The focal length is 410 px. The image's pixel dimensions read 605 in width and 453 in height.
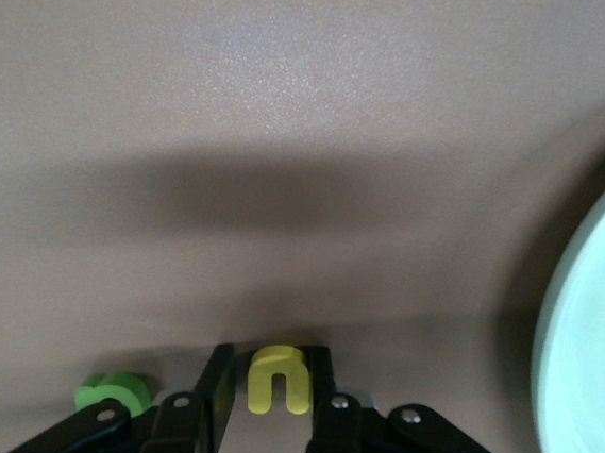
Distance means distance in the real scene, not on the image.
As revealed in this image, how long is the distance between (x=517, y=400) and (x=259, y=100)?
0.151 m

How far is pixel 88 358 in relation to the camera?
15.6 centimetres

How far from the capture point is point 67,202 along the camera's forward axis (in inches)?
5.66

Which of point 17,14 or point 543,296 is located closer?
point 17,14

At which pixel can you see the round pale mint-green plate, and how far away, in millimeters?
[598,338], 152 millimeters

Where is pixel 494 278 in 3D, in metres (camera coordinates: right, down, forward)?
(0.071, 0.019, 0.152)

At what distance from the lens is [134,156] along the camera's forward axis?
141 mm

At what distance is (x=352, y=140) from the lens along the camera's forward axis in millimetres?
141

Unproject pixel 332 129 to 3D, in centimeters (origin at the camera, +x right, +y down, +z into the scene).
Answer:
(1.0, -3.3, 14.0)

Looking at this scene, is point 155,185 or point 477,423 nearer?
point 155,185

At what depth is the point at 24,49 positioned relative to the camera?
0.133m

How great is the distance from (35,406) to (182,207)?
10.0 centimetres

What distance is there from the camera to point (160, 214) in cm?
14.5

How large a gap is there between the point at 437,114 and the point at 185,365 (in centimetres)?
13.0

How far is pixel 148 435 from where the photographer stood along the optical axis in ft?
0.352

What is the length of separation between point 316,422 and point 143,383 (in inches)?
3.23

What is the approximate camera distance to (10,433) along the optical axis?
0.162 m

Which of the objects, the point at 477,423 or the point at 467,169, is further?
the point at 477,423
